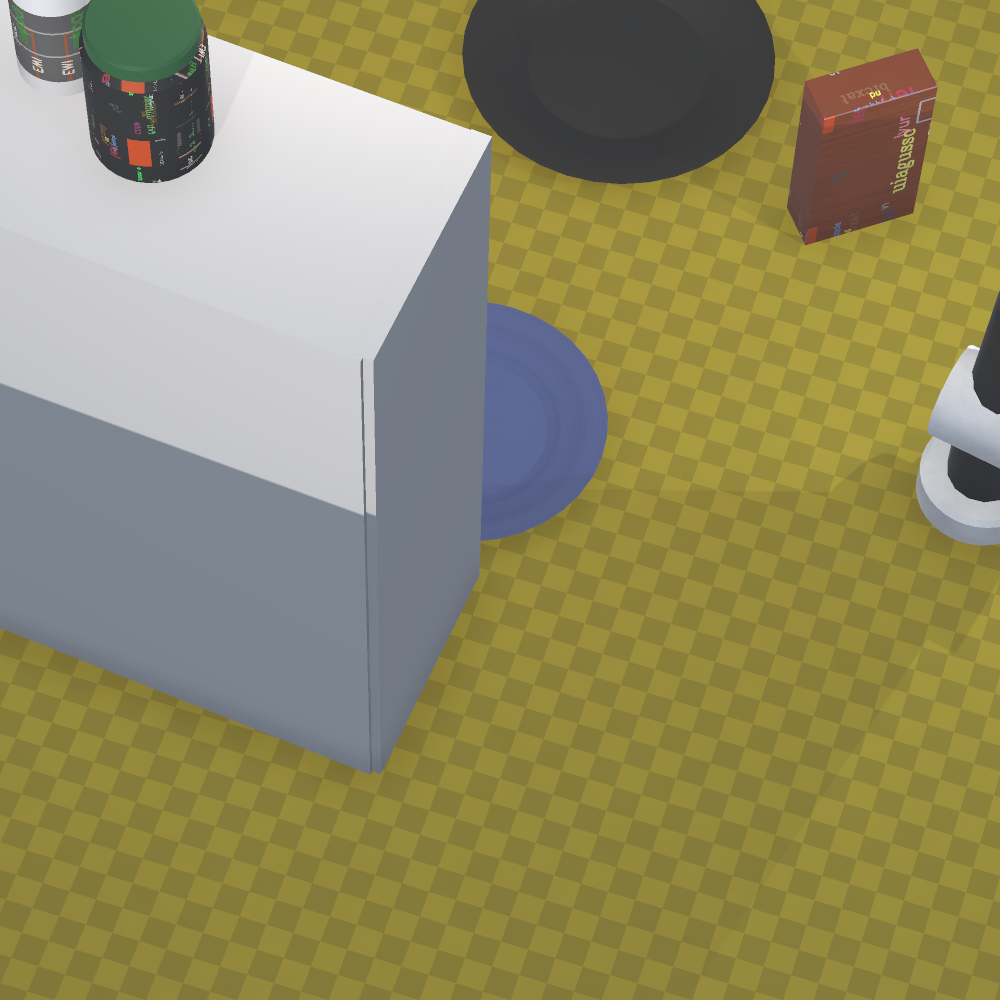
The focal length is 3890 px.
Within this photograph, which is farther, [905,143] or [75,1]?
[905,143]

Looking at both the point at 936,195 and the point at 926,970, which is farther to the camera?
the point at 936,195

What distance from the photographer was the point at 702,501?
2984 mm

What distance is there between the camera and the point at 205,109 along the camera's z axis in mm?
2399

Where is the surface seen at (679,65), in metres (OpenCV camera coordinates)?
(0.147, -0.355, 3.186)

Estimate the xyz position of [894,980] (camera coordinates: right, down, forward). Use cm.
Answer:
(28.2, 34.4, 278.8)

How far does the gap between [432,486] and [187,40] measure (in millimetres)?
446

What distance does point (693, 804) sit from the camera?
2.855 m

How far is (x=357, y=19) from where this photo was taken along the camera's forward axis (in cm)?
320.8

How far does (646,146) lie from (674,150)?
0.92 inches

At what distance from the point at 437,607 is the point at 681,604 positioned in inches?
8.20

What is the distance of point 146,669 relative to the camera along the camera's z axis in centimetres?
287.1

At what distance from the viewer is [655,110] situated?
3.163 meters

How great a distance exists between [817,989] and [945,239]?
0.659 metres

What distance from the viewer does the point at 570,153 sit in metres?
3.129

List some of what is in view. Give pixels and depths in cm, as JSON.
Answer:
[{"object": "box", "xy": [861, 146], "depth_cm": 300.7}]

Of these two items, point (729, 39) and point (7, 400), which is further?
point (729, 39)

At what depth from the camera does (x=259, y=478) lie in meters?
2.549
